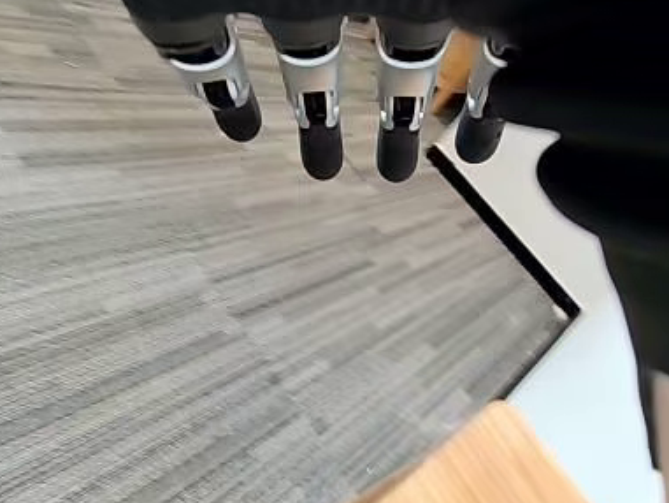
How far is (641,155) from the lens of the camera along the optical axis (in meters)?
0.056

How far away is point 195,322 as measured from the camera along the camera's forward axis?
0.775 metres

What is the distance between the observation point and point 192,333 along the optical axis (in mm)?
761

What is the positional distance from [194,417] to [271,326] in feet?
0.641

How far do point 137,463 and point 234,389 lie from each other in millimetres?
150

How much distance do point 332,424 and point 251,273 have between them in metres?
0.266

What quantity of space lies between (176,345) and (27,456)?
0.664 feet

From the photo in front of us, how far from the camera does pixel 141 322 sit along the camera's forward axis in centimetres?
73.2

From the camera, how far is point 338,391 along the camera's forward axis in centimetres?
83.1

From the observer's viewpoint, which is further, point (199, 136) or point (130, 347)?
point (199, 136)

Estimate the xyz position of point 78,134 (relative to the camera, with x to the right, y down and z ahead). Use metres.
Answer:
(-0.393, -0.181, 0.883)

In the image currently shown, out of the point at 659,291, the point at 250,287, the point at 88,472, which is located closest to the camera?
the point at 659,291

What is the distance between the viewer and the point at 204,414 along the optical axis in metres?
0.692

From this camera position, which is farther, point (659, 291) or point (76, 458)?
point (76, 458)

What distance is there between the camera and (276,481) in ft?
2.248

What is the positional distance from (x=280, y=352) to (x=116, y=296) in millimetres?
234

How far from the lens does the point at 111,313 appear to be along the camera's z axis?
0.718 metres

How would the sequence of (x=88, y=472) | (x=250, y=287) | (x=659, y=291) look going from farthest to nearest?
(x=250, y=287) → (x=88, y=472) → (x=659, y=291)

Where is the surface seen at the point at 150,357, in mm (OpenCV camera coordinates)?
(-227, 132, 709)

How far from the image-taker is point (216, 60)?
12.8cm

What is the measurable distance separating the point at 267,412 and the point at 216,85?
0.656m

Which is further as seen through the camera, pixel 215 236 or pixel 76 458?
pixel 215 236

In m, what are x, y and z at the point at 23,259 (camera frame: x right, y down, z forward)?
(-0.381, 0.009, 0.716)
